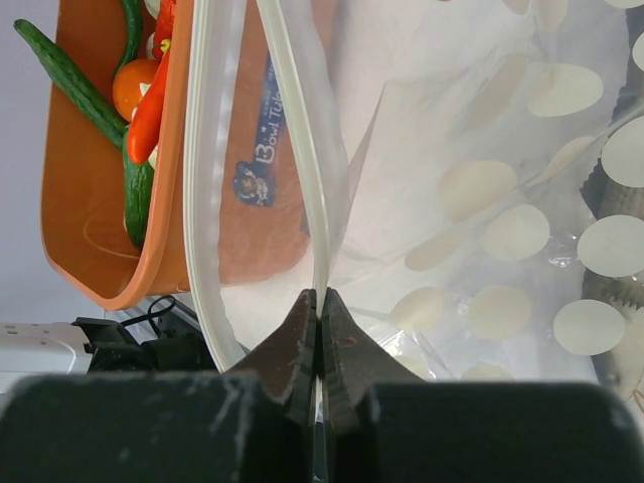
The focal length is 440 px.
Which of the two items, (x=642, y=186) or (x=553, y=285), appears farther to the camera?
(x=553, y=285)

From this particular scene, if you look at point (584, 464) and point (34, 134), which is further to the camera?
point (34, 134)

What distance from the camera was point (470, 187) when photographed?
310 mm

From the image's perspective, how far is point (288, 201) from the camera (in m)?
0.354

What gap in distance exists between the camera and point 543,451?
27 millimetres

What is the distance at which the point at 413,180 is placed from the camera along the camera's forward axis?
0.340 meters

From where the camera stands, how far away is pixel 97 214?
0.488 metres

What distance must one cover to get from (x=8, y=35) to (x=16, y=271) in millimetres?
353

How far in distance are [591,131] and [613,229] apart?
6.1cm

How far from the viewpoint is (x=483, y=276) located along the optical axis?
29.7cm

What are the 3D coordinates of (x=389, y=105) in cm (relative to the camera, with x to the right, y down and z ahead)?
(5.5, -11.2, 34.8)

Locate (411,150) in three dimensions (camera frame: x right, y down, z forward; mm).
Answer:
(71, -73, 340)

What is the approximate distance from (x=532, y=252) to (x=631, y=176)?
0.225 ft

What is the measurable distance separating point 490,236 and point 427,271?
56 mm

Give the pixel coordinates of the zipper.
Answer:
(299, 132)

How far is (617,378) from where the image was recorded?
0.239m

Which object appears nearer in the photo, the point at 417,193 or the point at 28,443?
the point at 28,443

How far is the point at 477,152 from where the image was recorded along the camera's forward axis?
0.307 m
